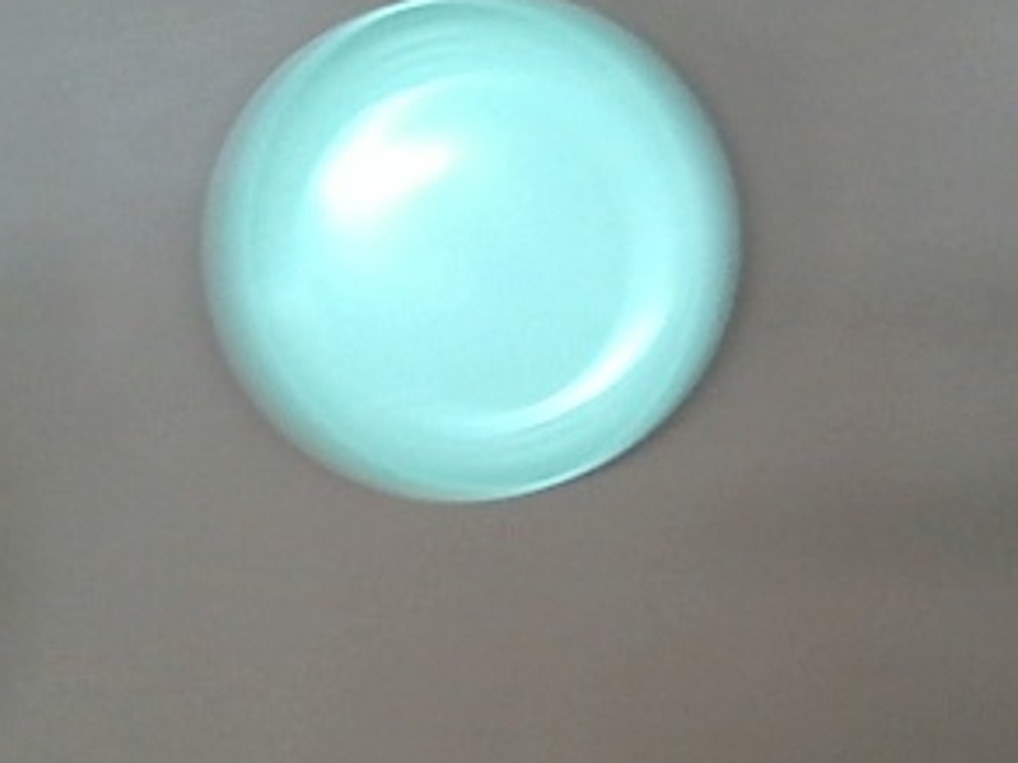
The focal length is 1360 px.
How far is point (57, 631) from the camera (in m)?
0.596
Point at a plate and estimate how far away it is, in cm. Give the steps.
Location: (474, 222)
Edges: (218, 330), (726, 161)
Apparent span = sqrt((726 - 218)**2 + (330 - 161)**2) = 535 px
Actual span ~ 22.1 cm
Depth = focal length * actual span / apparent span = 1360 * 22.1 / 535 = 56.2 cm
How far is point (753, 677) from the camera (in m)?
0.599
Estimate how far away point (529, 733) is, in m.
0.605
